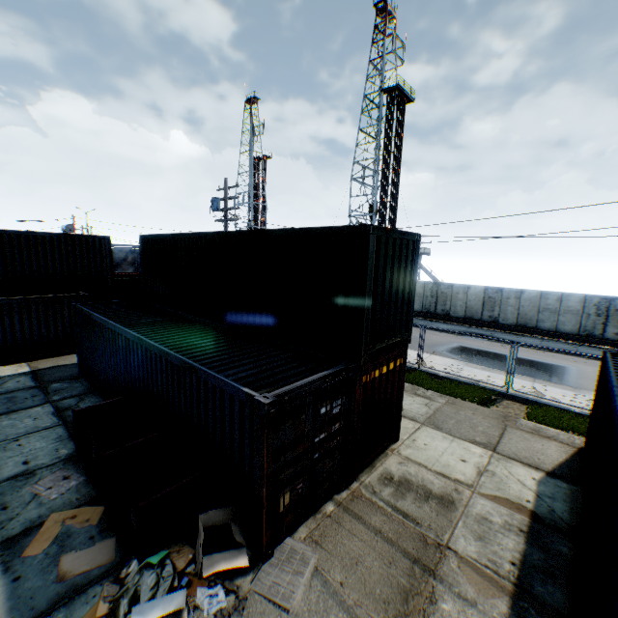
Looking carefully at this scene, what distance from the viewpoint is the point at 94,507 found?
21.1ft

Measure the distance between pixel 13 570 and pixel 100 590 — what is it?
5.44 ft

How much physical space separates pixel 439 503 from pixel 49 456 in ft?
31.7

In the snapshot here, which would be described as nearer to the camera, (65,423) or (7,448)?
(7,448)

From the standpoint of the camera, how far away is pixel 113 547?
18.3 ft

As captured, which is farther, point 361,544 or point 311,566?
point 361,544

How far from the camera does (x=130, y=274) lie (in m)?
29.4

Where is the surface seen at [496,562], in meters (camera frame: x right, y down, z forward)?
(3.39, 4.57, 5.57)

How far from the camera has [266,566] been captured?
5.35m

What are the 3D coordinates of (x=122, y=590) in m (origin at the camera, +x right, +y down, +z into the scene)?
(-2.96, 4.46, 4.89)

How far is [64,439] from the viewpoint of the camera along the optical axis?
8.66 m

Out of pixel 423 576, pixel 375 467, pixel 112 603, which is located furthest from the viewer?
pixel 375 467

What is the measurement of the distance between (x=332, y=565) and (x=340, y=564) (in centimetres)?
14

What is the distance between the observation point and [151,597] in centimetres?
481

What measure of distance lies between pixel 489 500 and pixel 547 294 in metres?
20.9

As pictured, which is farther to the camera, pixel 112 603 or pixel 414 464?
pixel 414 464

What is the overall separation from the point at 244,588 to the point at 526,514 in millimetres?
5977

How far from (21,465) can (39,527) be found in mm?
2509

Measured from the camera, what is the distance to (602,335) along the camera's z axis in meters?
20.7

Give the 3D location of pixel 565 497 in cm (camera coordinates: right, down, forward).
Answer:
(596, 439, 718)

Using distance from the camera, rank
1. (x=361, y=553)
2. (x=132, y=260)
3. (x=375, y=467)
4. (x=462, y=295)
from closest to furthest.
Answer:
(x=361, y=553) → (x=375, y=467) → (x=462, y=295) → (x=132, y=260)

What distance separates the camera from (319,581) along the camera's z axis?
16.8ft

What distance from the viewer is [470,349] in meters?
19.8
